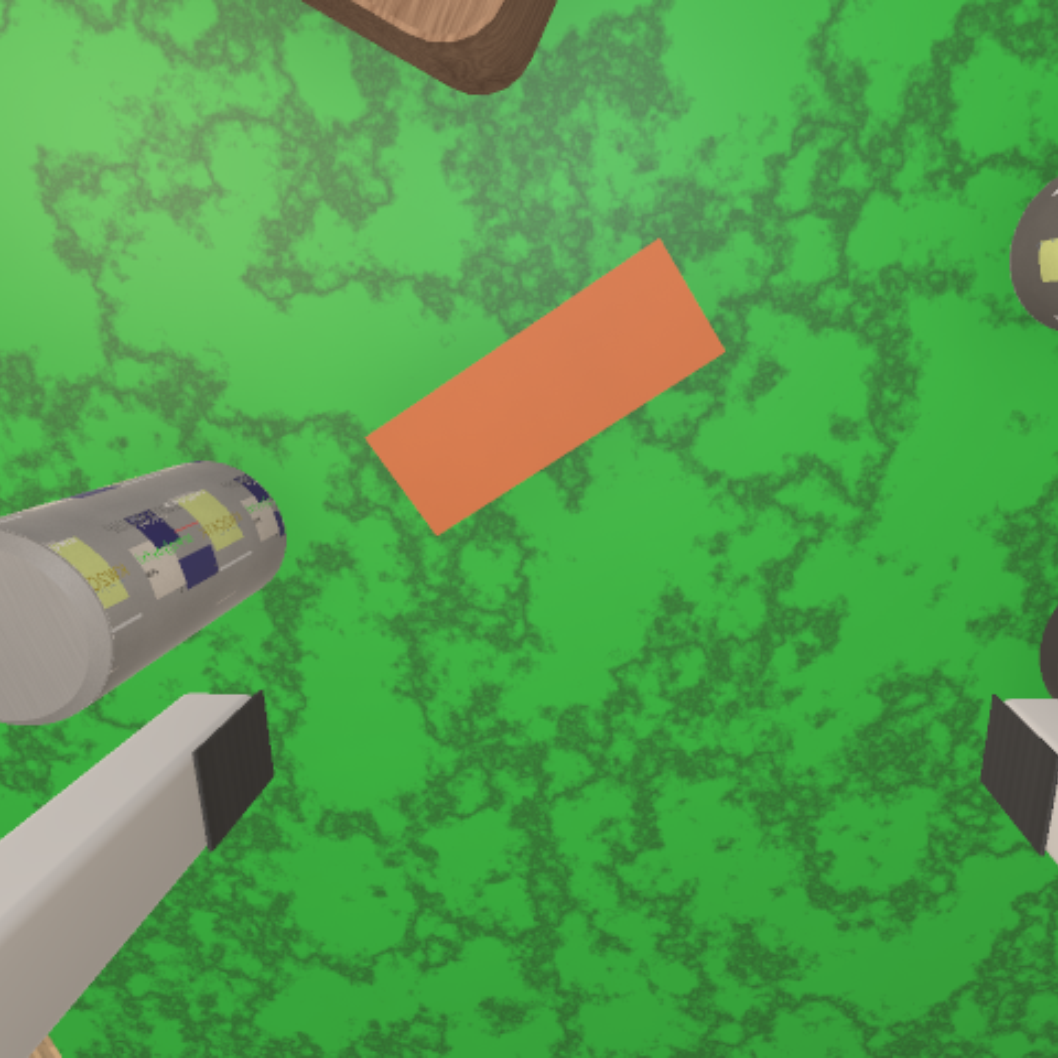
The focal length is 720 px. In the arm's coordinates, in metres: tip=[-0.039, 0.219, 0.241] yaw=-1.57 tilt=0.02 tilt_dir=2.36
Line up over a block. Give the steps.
Block: at (547, 389)
Where the gripper would land: (638, 466)
Gap right in the picture ≈ -0.036 m
Gap up in the picture ≈ 0.037 m
Picture right, in the arm's axes = (cos(yaw), sin(yaw)) = (cos(-1.57), sin(-1.57)) = (0.001, -1.000)
Picture up, in the arm's axes = (-sin(yaw), cos(yaw)) = (1.000, 0.001)
Move = gap right * picture right + gap up * picture up = -0.036 * (0.001, -1.000) + 0.037 * (1.000, 0.001) = (0.037, 0.036) m
New position = tip + move = (-0.039, 0.219) + (0.037, 0.036) = (-0.002, 0.255) m
Length of the move = sqrt(0.037^2 + 0.036^2) = 0.052 m
Already lined up (within 0.02 m)? 0.052 >= 0.02, so no
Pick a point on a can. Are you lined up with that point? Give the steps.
Can: at (91, 587)
Where the gripper would land: (638, 466)
Gap right in the picture ≈ -0.166 m
Gap up in the picture ≈ -0.016 m
Picture right, in the arm's axes = (cos(yaw), sin(yaw)) = (cos(-1.57), sin(-1.57)) = (0.001, -1.000)
Picture up, in the arm's axes = (-sin(yaw), cos(yaw)) = (1.000, 0.001)
Move = gap right * picture right + gap up * picture up = -0.166 * (0.001, -1.000) + (-0.016) * (1.000, 0.001) = (-0.016, 0.166) m
New position = tip + move = (-0.039, 0.219) + (-0.016, 0.166) = (-0.055, 0.385) m
Length of the move = sqrt((-0.016)^2 + 0.166^2) = 0.167 m
Lined up (within 0.02 m)? 0.167 >= 0.02, so no
